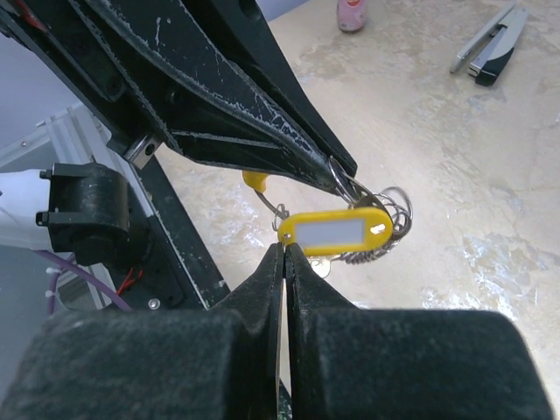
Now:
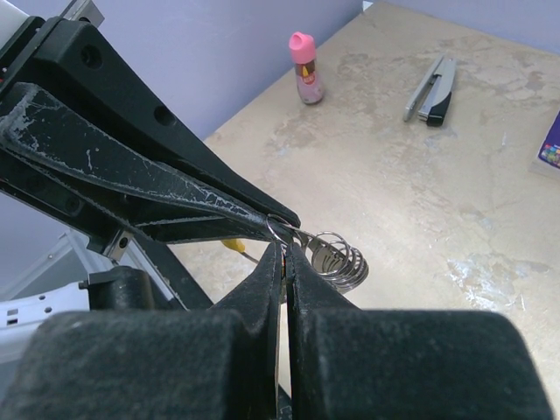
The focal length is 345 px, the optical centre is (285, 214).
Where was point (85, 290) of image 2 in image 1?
[47, 181]
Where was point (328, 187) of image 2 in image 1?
[348, 129]
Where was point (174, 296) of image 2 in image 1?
[154, 213]
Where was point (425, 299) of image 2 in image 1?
[430, 271]
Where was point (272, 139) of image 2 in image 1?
[296, 63]
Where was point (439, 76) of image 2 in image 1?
[504, 27]
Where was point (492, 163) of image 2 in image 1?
[539, 139]
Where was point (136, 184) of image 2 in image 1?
moved
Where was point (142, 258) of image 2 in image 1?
[126, 166]
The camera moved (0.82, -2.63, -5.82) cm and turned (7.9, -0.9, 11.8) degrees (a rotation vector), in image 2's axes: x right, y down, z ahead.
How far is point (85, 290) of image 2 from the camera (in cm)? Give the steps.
Match in image 1: (47, 181)
Lens distortion: small
With the camera's turn undone = (47, 181) rotated by (-7.9, 0.9, -11.8) degrees = (57, 277)
Parallax in x = 57 - 85 = -28 px
Pixels from centre = 57 - 285 = -228 px
Depth = (focal length * move right - pixels from centre * move ahead) / parallax = (345 * 0.82 - (-228) * (-5.82)) / (-28) = (282.9 - 1326.96) / (-28) = -1044.06 / (-28) = 37.3 cm
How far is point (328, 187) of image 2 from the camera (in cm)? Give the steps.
Match in image 1: (348, 129)
Lens distortion: small
With the camera's turn undone = (348, 129) rotated by (-7.9, 0.9, -11.8) degrees = (338, 166)
Parallax in y = 166 - 187 = -21 px
Pixels from centre = 166 - 214 = -48 px
Depth = (focal length * move down - pixels from centre * move ahead) / parallax = (345 * (-2.63) - (-48) * (-5.82)) / (-21) = (-907.35 - 279.36) / (-21) = -1186.71 / (-21) = 56.5 cm
